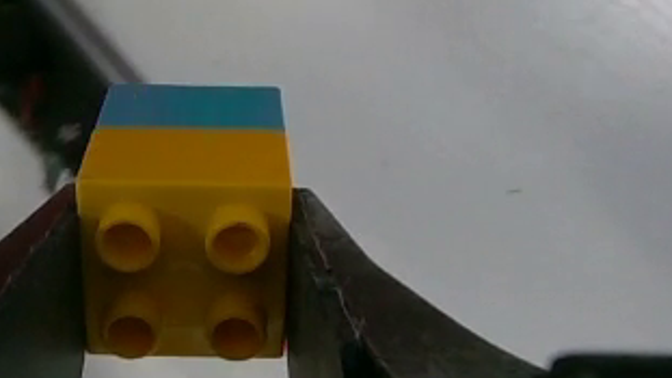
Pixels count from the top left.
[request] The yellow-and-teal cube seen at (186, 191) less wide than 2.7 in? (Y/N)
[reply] Y.
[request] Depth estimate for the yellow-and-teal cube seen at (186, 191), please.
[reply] Roughly 12.5 cm.
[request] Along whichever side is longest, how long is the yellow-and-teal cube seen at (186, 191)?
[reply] Roughly 4.6 cm.
